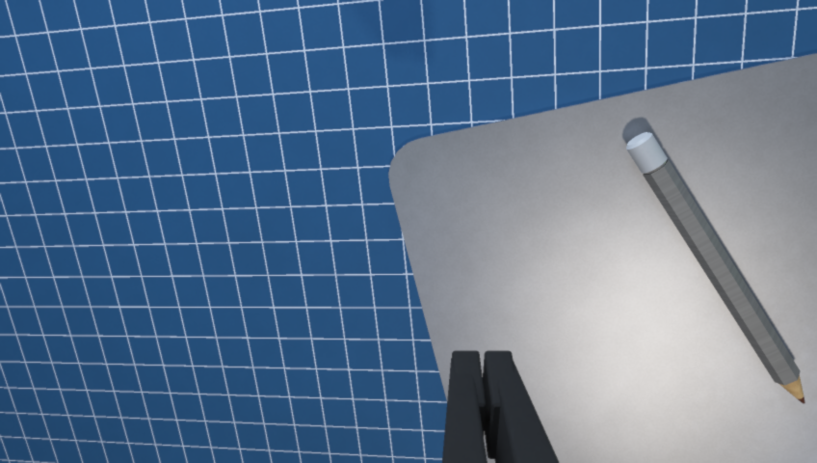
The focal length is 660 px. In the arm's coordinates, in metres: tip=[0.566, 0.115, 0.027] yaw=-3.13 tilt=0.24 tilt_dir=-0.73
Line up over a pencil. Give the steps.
Pencil: pixel (715, 261)
Where the gripper would land: (504, 228)
Gap right in the image ≈ 0.071 m
Gap up in the image ≈ -0.005 m
Image right, in the arm's axes = (cos(yaw), sin(yaw)) = (cos(-3.13), sin(-3.13)) = (-1.000, -0.012)
Image up, in the arm's axes = (-sin(yaw), cos(yaw)) = (0.012, -1.000)
Move = gap right · image right + gap up · image up = 0.071 · (-1.000, -0.012) + (-0.005) · (0.012, -1.000) = (-0.071, 0.004) m
New position = tip + move = (0.566, 0.115) + (-0.071, 0.004) = (0.495, 0.119) m
Length of the move = √((-0.071)² + 0.004²) = 0.071 m
Lined up before moving (within 0.02 m)? 0.071 ≥ 0.02, so no
